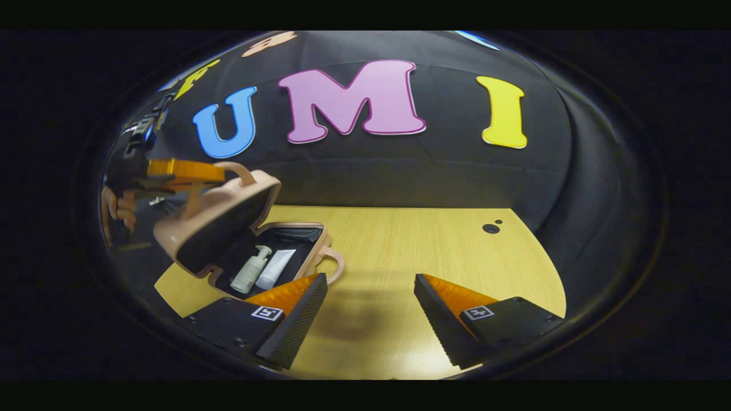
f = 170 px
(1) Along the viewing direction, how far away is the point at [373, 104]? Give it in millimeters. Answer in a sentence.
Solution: I'd say 303 millimetres.
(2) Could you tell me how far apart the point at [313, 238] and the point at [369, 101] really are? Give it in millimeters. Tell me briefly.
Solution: Somewhere around 405 millimetres.
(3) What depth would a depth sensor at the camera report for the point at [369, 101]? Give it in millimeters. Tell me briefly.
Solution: 298 millimetres from the camera.
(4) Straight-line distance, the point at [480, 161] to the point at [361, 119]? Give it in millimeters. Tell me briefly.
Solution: Roughly 339 millimetres in a straight line.
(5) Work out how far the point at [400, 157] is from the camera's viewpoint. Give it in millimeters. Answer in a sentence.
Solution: The camera is 414 millimetres from the point at [400, 157].
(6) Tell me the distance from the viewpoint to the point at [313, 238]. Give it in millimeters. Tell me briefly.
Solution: 424 millimetres or so.
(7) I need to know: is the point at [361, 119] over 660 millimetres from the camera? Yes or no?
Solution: No.
